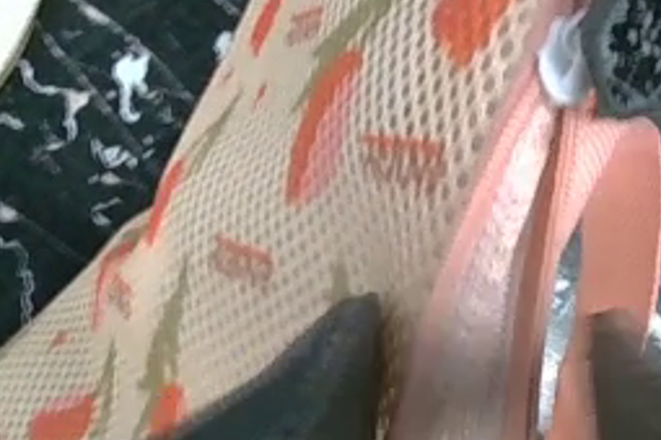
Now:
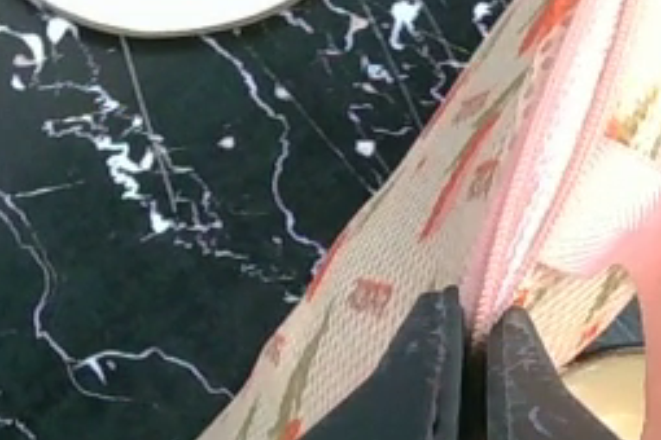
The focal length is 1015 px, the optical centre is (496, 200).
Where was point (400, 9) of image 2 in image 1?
[124, 68]
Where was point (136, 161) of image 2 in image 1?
out of view
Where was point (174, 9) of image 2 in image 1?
out of view
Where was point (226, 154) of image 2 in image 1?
out of view
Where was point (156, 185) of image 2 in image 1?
out of view
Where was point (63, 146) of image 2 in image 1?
out of view
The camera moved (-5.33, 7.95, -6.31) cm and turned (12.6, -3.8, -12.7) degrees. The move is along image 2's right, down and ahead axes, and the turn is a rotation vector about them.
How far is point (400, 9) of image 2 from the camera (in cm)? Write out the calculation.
Same point in image 1: (124, 68)
Lens distortion: small
Corrected for the turn = (124, 68) rotated by (-12.6, 3.8, 12.7) degrees = (215, 222)
Shift in y = 222 − 9 = 213 px
Pixels from centre = 222 − 200 = 22 px
Depth = (focal length × move down − pixels from centre × move ahead) / shift = (1015 × 7.95 − 22 × (-6.31)) / 213 = (8069.25 − (-138.82)) / 213 = 8208.07 / 213 = 38.5 cm
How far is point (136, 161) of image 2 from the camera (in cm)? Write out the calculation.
Same point in image 1: out of view, so can't triangulate
Depth ≈ 35.3 cm
